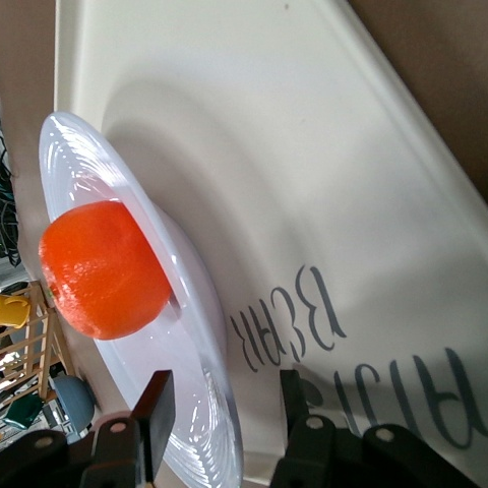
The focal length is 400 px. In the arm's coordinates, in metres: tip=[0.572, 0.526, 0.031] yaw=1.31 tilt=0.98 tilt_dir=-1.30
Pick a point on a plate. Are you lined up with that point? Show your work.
Plate: pixel (77, 164)
Going straight down, the gripper lands at: (225, 388)
Offset right in the image ≈ -0.124 m
Offset up in the image ≈ 0.065 m
Image right, in the arm's axes = (cos(yaw), sin(yaw)) = (cos(1.31), sin(1.31)) = (0.258, 0.966)
Image up, in the arm's axes = (-sin(yaw), cos(yaw)) = (-0.966, 0.258)
Move = offset right · image right + offset up · image up = -0.124 · (0.258, 0.966) + 0.065 · (-0.966, 0.258) = (-0.095, -0.103) m
Target = tip + move = (0.572, 0.526) + (-0.095, -0.103) = (0.477, 0.423) m
Distance to move = √((-0.095)² + (-0.103)²) = 0.140 m
Lined up (within 0.02 m)? 0.140 ≥ 0.02, so no
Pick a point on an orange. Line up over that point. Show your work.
Orange: pixel (105, 268)
Going straight down, the gripper lands at: (225, 388)
Offset right in the image ≈ -0.078 m
Offset up in the image ≈ 0.027 m
Image right, in the arm's axes = (cos(yaw), sin(yaw)) = (cos(1.31), sin(1.31)) = (0.258, 0.966)
Image up, in the arm's axes = (-sin(yaw), cos(yaw)) = (-0.966, 0.258)
Move = offset right · image right + offset up · image up = -0.078 · (0.258, 0.966) + 0.027 · (-0.966, 0.258) = (-0.046, -0.068) m
Target = tip + move = (0.572, 0.526) + (-0.046, -0.068) = (0.526, 0.458) m
Distance to move = √((-0.046)² + (-0.068)²) = 0.082 m
Already lined up (within 0.02 m)? 0.082 ≥ 0.02, so no
